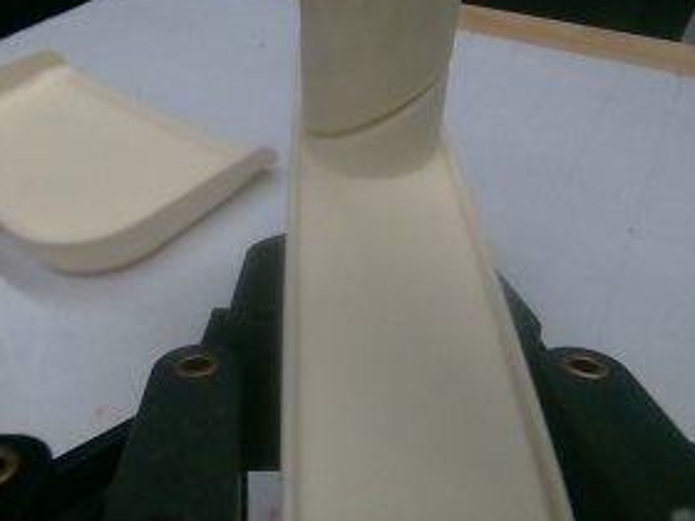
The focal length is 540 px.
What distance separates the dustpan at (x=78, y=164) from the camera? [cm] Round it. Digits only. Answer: 24
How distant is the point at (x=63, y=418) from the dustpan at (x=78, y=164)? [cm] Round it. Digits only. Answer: 13
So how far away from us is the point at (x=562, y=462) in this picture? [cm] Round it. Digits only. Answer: 7
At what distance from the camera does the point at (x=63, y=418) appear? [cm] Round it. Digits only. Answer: 15
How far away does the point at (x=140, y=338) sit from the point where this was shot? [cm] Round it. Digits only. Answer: 17
